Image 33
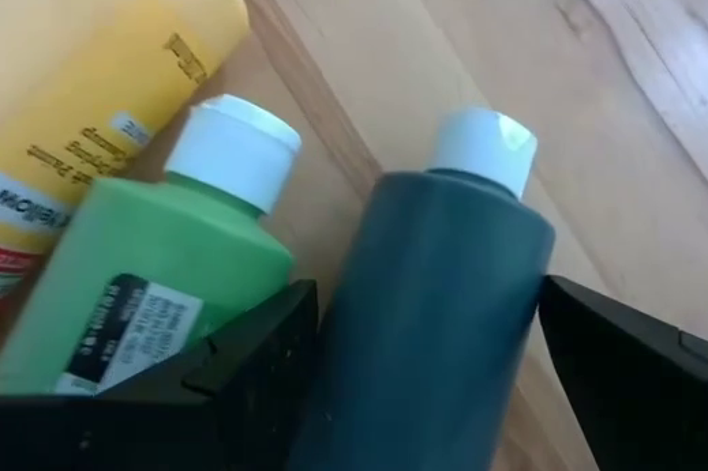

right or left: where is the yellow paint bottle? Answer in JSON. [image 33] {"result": "left"}
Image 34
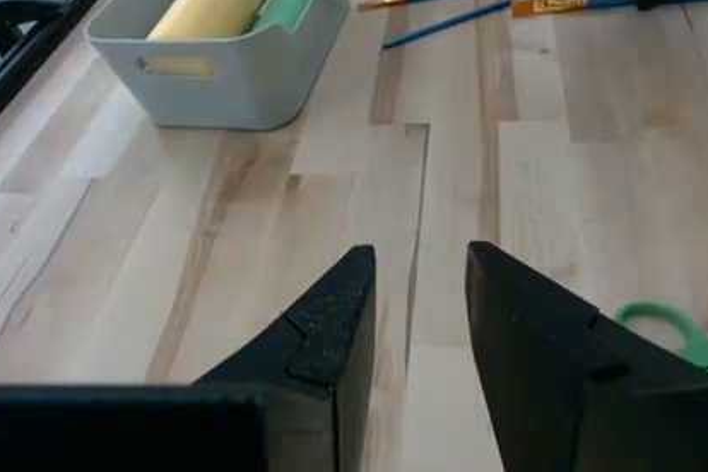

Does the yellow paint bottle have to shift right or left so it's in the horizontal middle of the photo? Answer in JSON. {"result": "right"}
